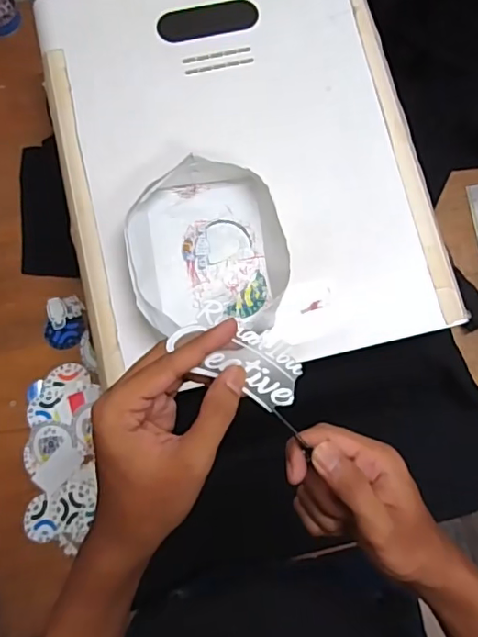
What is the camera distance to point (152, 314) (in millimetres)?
533

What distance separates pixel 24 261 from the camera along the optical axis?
747mm

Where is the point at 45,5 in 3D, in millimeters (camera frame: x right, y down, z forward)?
(-234, -378, 628)

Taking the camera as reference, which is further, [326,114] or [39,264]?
[39,264]

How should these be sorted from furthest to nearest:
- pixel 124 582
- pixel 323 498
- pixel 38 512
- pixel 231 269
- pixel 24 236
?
pixel 24 236
pixel 38 512
pixel 231 269
pixel 323 498
pixel 124 582

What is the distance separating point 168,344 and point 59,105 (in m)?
0.413

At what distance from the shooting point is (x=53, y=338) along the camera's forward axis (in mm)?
728

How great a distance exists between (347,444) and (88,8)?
0.587 metres

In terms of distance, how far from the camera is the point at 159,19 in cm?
62.6

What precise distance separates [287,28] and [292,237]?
25.9 cm

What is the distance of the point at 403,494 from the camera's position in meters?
0.353

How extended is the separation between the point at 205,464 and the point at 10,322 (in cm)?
50.3

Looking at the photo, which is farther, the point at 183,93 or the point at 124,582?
the point at 183,93

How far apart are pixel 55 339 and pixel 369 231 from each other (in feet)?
1.429

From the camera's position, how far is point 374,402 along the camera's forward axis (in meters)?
0.699

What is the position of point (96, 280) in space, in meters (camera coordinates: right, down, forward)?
(-0.155, -0.042, 0.580)

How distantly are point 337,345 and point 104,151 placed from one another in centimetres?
34.0

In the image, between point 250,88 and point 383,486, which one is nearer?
point 383,486

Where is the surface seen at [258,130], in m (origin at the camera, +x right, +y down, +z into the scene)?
(0.022, -0.218, 0.609)

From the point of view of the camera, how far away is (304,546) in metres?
0.702

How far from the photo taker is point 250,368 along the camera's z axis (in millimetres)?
347

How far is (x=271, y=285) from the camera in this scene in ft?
1.880

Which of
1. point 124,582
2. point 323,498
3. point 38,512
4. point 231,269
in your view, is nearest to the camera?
point 124,582
